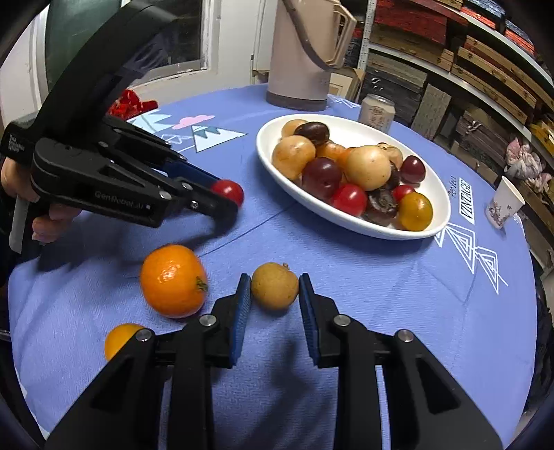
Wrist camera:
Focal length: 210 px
Operator: Work out how far the point at (159, 104) is from the camera's viewpoint. Reply in plain English.
Robot: About 100.8 cm.
Operator: Can you tell me whether the point at (144, 233) or the point at (267, 155) is closer to the camera? Reply in plain English.
Robot: The point at (144, 233), it seems.
Operator: does the point at (307, 356) sit further than 4.8 cm away from the lens
Robot: yep
Operator: Need to know how much deeper the point at (203, 113) is than the point at (213, 222). Reply in plain English.
Robot: Roughly 19.5 cm.
Operator: Depth to the point at (100, 235), please. Reply in plain English.
Robot: I'd say 16.1 cm.
Operator: From the point at (159, 104), how far is the point at (307, 356)? Reply in plain English.
Robot: Roughly 142.4 cm in a straight line.
